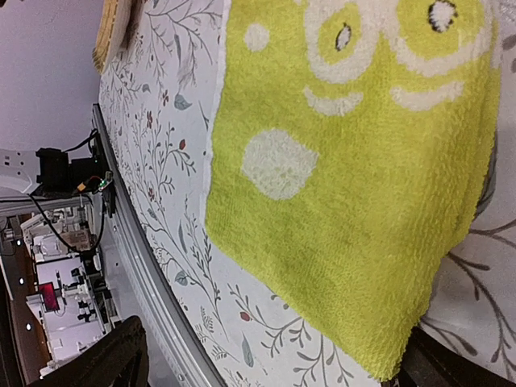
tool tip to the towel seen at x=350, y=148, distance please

Roughly 7.2 cm

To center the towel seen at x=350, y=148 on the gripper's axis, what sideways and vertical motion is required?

2.7 cm to the right / 6.4 cm up

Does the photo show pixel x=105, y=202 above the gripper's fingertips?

Yes

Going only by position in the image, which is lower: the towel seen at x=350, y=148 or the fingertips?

The fingertips

